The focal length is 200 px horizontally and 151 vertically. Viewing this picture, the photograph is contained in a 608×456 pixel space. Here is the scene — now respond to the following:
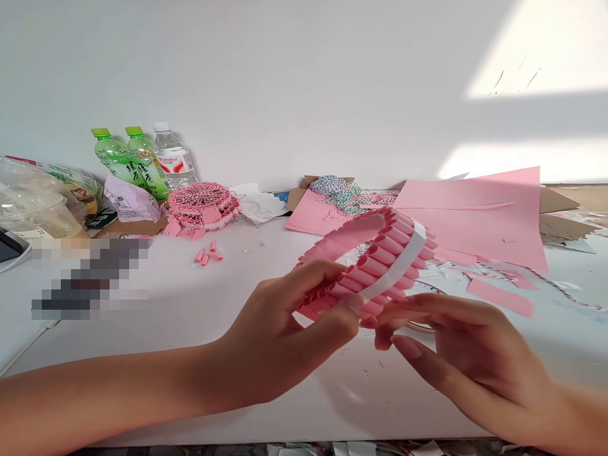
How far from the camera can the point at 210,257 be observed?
1.003 ft

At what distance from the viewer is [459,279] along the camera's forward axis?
0.326 m

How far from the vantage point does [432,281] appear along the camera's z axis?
31.5 cm

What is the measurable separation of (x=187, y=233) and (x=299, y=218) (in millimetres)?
226

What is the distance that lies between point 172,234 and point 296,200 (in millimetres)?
293

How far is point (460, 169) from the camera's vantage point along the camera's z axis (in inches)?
25.34

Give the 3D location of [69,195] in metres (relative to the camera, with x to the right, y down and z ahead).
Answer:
(-0.409, -0.076, 0.281)

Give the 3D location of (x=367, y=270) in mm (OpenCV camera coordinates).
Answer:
(34, 31, 120)

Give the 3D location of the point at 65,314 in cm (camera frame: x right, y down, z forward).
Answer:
(-31.8, 15.6, 21.0)

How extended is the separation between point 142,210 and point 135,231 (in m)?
0.065

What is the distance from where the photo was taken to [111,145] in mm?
364

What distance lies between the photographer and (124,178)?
0.397 m

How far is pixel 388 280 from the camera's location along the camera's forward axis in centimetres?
12.1

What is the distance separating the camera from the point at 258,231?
38.6 cm

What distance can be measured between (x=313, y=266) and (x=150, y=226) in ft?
1.313

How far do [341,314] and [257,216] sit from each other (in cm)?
35.5

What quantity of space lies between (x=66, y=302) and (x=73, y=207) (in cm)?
22.2

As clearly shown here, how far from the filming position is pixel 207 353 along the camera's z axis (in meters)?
0.105
